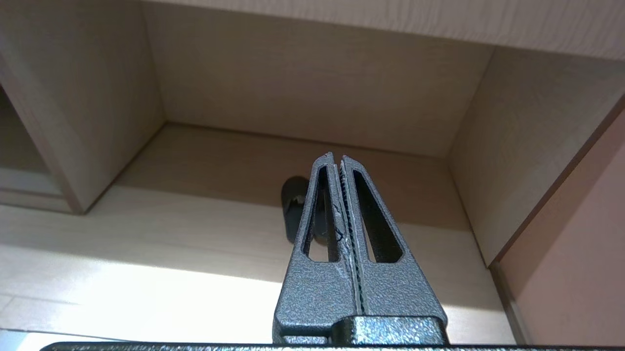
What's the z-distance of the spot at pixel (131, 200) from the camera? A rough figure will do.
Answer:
38 in
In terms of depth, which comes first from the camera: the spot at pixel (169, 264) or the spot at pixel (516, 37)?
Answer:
the spot at pixel (516, 37)
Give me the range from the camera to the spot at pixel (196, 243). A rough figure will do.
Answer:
34 in
